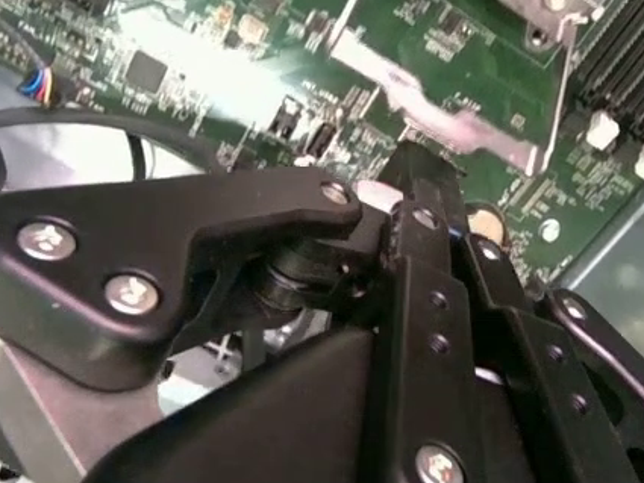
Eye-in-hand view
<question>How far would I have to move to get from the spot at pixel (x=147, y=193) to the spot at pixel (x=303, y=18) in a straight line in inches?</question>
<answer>4.5 inches.</answer>
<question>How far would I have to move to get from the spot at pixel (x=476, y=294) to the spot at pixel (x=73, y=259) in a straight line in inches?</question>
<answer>2.8 inches.</answer>
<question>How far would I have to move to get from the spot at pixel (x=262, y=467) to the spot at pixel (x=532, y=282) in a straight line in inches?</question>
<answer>7.1 inches.</answer>
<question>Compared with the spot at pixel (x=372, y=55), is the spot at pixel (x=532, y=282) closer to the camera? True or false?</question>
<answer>False.</answer>
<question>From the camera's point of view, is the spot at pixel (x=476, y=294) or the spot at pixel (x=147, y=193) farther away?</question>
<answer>The spot at pixel (x=476, y=294).</answer>
